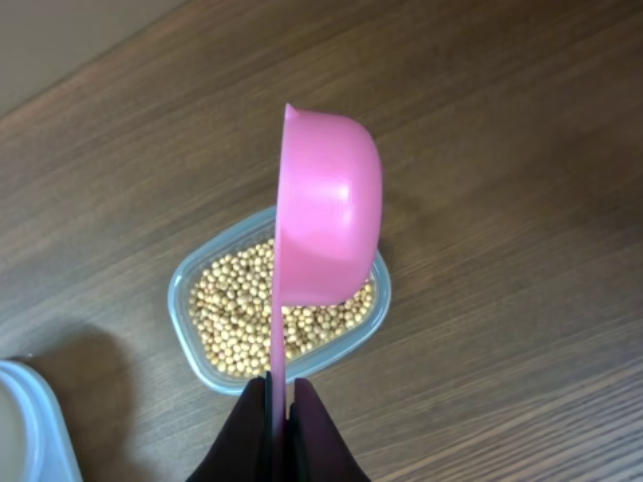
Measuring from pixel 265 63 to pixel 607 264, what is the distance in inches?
13.95

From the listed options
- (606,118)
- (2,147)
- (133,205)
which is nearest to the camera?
(606,118)

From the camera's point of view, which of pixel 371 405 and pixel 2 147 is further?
pixel 2 147

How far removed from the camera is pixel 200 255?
0.330m

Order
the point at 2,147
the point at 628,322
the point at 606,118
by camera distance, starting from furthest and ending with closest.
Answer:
the point at 2,147 → the point at 606,118 → the point at 628,322

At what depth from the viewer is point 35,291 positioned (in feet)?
1.377

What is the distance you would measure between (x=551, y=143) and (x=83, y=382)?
474 mm

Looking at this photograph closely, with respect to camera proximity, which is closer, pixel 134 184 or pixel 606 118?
pixel 606 118

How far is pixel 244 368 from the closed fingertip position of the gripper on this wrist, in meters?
0.239

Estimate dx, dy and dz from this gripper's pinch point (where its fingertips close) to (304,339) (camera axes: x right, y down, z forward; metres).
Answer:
(-0.004, 0.040, 0.236)

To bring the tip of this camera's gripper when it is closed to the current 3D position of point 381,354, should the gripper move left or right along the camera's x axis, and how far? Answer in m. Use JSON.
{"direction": "right", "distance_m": 0.058}

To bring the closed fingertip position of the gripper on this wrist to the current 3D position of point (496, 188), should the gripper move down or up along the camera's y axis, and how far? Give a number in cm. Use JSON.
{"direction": "up", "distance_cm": 8.0}

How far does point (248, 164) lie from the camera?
41.9cm

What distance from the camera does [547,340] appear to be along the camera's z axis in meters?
0.356

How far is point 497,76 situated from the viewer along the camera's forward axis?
40.6 centimetres

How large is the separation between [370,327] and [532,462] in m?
0.167

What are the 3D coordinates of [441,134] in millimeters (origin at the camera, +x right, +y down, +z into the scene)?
(107, -96, 401)

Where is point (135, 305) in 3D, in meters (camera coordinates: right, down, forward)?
(-0.179, 0.063, 0.403)

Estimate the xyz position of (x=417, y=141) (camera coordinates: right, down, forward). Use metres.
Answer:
(0.086, -0.091, 0.403)

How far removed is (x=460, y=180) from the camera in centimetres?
39.0

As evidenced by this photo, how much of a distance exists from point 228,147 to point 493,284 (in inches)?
10.70

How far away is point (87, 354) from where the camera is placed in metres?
0.399

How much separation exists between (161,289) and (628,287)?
393mm

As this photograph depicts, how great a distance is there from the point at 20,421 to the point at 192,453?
14.5 centimetres

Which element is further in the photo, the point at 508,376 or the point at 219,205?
the point at 219,205

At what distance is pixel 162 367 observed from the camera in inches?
15.26

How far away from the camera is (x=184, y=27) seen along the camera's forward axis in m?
0.463
